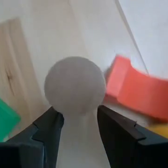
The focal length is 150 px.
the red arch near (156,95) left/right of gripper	Right
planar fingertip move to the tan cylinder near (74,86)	6 mm left; 29 mm up
